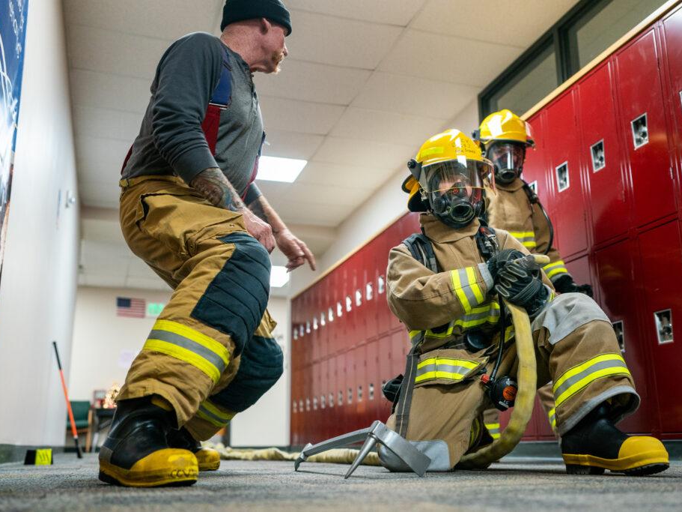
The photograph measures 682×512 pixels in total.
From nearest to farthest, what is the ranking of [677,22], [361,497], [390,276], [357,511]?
[357,511] → [361,497] → [390,276] → [677,22]

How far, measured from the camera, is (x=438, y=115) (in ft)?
19.4

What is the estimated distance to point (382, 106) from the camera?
18.7 feet

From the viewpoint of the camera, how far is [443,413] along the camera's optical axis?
2.04 m

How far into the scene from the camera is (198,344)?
1.37 metres

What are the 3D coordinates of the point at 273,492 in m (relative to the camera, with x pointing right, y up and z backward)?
(-0.11, -0.39, -1.12)

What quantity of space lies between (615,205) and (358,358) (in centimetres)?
367

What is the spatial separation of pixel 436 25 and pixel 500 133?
1.69 metres

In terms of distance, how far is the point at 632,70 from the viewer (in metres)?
3.08

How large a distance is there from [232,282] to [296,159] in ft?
18.1

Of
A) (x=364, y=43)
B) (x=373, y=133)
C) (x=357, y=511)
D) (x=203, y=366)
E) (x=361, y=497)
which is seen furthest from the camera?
(x=373, y=133)

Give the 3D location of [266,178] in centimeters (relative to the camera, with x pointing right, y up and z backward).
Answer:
(-82, 85, -738)

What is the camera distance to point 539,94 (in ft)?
16.5

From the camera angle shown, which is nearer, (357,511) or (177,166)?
(357,511)

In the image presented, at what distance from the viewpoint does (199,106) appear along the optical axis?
1.65 meters

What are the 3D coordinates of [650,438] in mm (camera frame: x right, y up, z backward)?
(737, -432, -1574)

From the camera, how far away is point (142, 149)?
1732 millimetres

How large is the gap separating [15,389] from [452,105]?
4.00 metres

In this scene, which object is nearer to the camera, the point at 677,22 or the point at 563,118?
the point at 677,22

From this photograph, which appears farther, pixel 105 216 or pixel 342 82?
pixel 105 216

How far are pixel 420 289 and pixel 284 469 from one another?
1.08 metres

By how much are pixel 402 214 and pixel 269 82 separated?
1518mm

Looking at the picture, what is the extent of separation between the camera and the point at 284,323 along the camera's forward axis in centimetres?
1411
